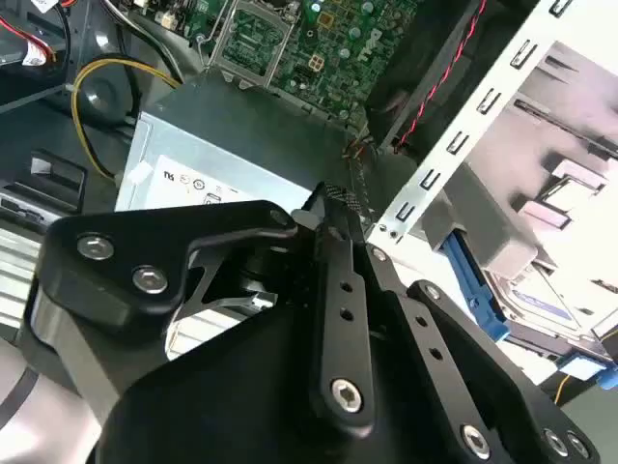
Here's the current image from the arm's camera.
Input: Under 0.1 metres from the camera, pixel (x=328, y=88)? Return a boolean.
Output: False
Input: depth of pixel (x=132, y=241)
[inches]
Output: It's roughly 3.1 inches from the lens.
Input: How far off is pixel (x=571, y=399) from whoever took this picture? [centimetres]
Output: That's 180.1 centimetres.
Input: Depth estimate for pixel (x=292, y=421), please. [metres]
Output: It's about 0.063 metres away.
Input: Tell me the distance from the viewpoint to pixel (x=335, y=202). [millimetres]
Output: It's about 152 millimetres away.
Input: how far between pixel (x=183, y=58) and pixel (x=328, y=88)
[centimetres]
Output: roughly 12.5 centimetres
